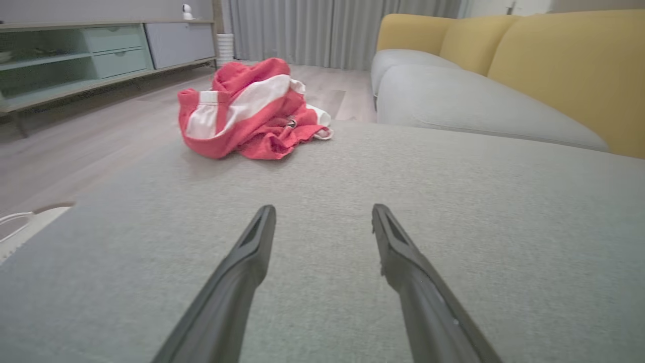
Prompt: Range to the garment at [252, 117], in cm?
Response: 33.0 centimeters.

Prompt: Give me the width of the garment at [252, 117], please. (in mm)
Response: 190 millimeters.

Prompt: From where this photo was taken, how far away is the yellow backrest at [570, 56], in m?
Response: 0.840 meters.

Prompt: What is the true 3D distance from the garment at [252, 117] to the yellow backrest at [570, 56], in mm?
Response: 1181 millimeters.

